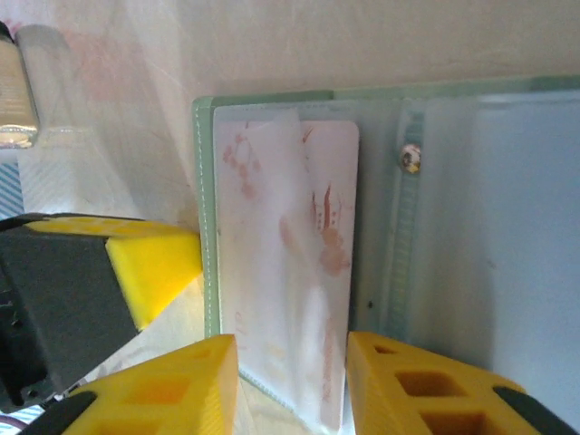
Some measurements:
(1) Please tell me the depth of pixel [535, 265] as seen from the camera.
Solution: Close to 61 millimeters.
(2) Please tell me the depth of pixel [81, 405] as seen from the camera.
Solution: Close to 60 millimeters.
(3) Please tell me the depth of pixel [67, 27] as seen from the camera.
Solution: Close to 226 millimeters.
(4) Please tell me the depth of pixel [333, 82] as seen from the camera.
Solution: Close to 94 millimeters.
(5) Please tell me the depth of pixel [50, 331] as seen from the camera.
Solution: Close to 116 millimeters.
(6) Please tell me the depth of pixel [19, 277] as seen from the camera.
Solution: Close to 112 millimeters.
